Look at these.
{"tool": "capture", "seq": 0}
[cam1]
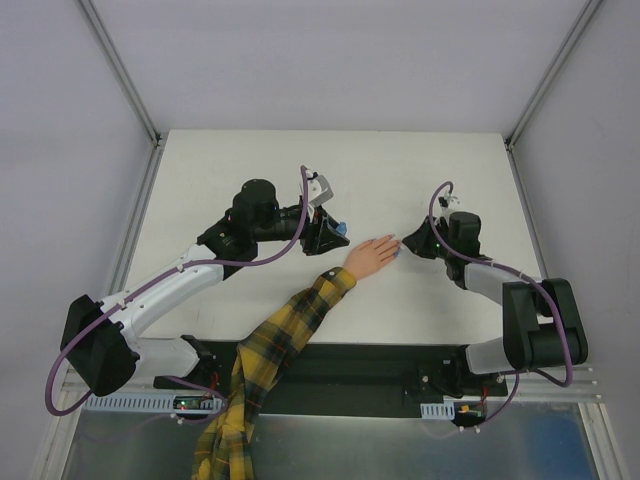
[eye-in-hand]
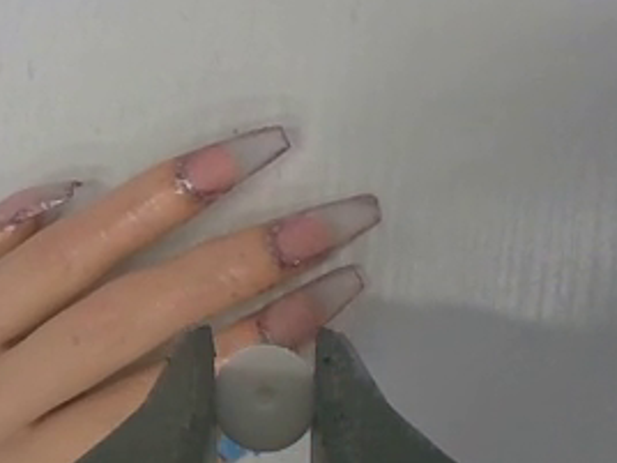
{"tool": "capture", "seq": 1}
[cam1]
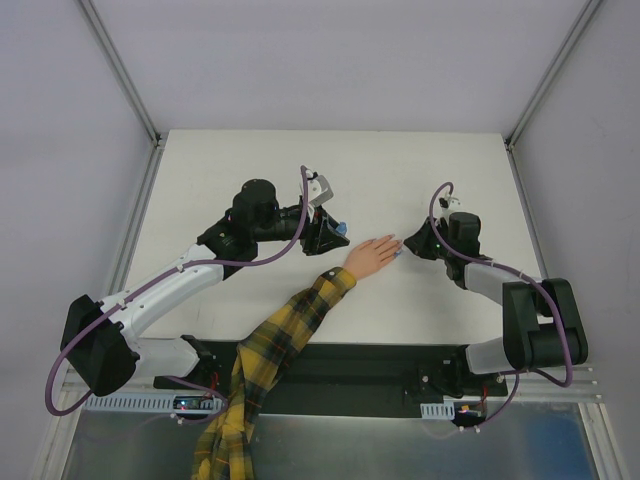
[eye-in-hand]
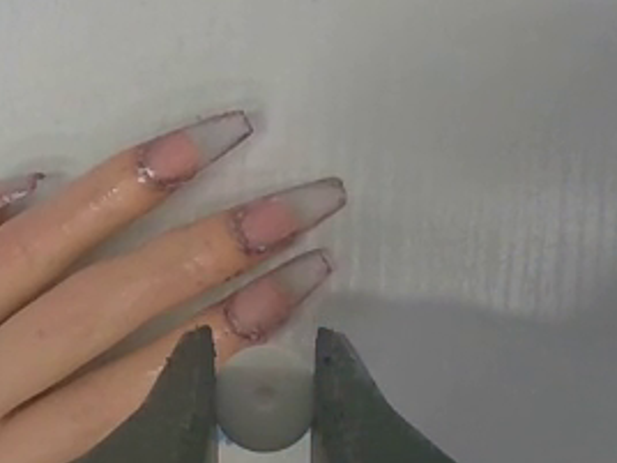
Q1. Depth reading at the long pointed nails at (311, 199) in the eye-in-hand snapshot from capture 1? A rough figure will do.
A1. 18 centimeters

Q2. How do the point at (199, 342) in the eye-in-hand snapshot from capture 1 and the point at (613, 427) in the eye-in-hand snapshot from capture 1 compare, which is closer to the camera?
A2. the point at (199, 342) in the eye-in-hand snapshot from capture 1

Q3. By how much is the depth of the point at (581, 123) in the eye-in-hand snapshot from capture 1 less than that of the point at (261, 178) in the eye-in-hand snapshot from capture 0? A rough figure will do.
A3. 3 centimeters

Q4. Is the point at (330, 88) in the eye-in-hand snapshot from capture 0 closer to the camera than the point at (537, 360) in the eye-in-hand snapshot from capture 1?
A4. no

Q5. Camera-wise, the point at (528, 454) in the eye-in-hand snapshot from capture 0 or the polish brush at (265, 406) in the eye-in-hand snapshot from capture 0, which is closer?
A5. the polish brush at (265, 406) in the eye-in-hand snapshot from capture 0

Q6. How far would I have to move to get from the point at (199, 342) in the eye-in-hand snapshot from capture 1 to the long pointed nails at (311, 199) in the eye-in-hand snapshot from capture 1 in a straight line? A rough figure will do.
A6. 5 centimeters

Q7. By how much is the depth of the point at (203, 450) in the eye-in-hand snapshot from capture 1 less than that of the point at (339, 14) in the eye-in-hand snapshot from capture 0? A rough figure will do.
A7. 10 centimeters

